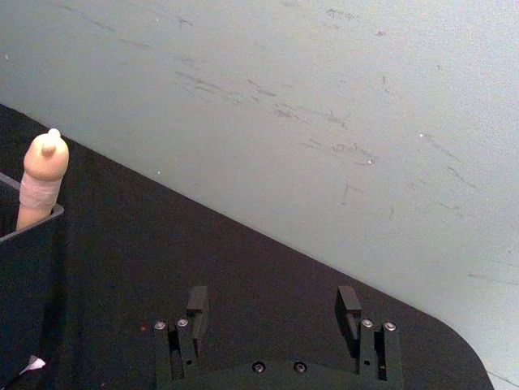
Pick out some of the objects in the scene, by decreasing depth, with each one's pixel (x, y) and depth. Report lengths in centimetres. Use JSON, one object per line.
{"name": "black plastic bin", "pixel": [26, 254], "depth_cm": 15.4}
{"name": "beige rubber doll", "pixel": [45, 161], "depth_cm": 14.0}

